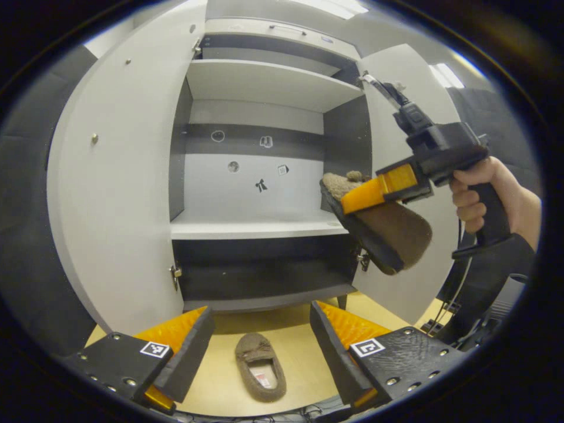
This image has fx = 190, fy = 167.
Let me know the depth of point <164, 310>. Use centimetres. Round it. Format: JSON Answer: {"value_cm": 26}
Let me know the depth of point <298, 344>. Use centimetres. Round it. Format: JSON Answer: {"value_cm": 44}
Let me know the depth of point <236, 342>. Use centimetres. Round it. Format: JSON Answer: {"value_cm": 42}
